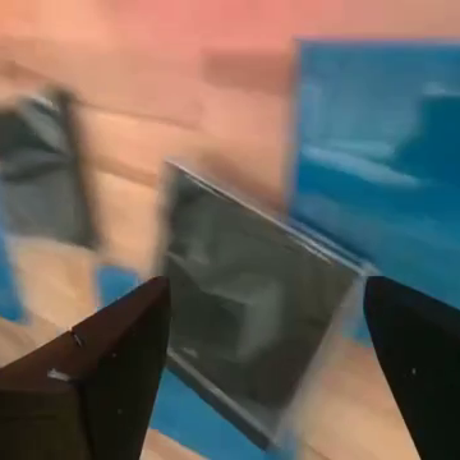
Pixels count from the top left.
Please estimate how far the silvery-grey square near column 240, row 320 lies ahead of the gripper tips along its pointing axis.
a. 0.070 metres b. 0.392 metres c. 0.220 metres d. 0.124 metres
d
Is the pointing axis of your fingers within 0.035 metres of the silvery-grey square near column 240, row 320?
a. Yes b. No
b
